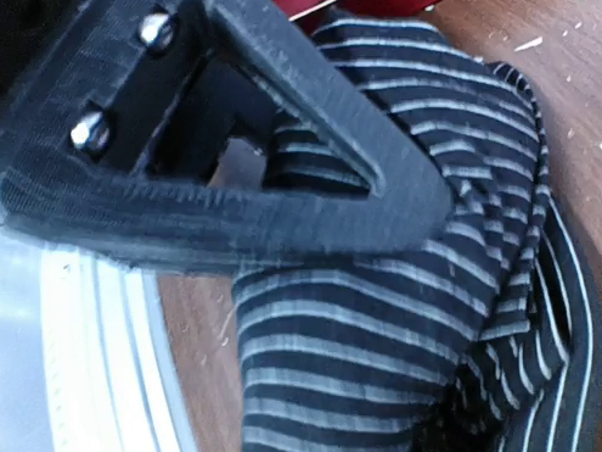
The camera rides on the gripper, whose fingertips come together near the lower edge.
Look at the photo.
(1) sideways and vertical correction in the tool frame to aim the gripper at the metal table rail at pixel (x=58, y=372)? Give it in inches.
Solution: The alignment correction needed for the metal table rail at pixel (x=58, y=372) in gripper coordinates is 7.2 inches left and 3.2 inches down.
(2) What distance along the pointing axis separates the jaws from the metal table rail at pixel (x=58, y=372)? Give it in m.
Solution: The metal table rail at pixel (x=58, y=372) is 0.091 metres ahead.
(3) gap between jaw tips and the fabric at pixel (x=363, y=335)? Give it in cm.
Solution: Roughly 4.6 centimetres.
